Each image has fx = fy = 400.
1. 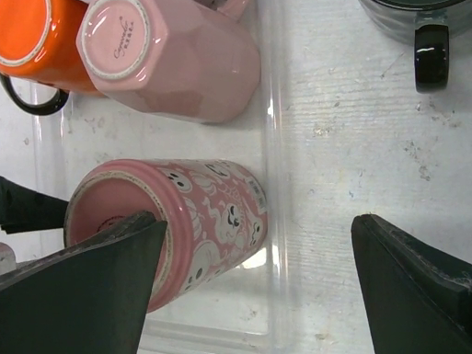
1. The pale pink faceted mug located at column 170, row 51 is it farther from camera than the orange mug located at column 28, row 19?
no
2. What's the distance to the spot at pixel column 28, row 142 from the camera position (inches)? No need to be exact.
16
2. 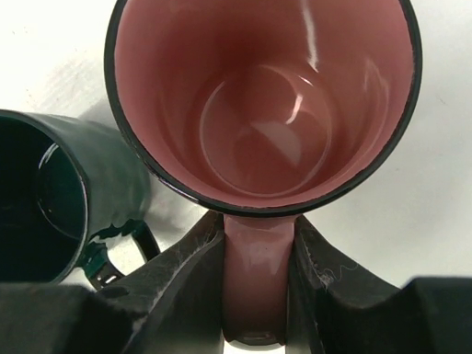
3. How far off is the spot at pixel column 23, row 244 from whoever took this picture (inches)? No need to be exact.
9
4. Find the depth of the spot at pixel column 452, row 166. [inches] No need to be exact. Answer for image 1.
10
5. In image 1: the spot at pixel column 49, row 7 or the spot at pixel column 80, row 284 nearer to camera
spot at pixel column 80, row 284
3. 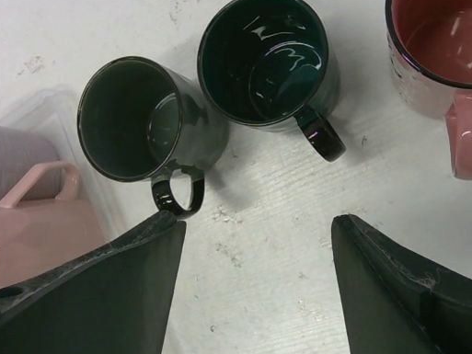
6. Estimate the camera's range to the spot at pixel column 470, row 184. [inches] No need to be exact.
11
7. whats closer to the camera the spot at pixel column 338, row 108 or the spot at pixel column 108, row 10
spot at pixel column 338, row 108
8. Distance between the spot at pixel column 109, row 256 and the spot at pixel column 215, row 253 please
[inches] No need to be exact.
10
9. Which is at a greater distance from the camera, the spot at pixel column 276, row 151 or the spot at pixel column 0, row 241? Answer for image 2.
spot at pixel column 0, row 241
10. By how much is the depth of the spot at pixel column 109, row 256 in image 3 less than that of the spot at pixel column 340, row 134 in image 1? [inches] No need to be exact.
7
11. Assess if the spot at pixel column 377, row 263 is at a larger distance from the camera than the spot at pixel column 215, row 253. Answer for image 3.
no
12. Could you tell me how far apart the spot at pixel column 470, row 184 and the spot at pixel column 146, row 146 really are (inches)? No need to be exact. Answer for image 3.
11
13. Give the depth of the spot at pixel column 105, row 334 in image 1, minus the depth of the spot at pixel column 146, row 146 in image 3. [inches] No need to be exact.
-11
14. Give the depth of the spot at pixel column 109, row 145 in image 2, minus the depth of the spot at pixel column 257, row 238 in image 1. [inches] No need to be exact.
-3
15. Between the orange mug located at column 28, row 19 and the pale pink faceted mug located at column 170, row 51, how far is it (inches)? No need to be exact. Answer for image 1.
5
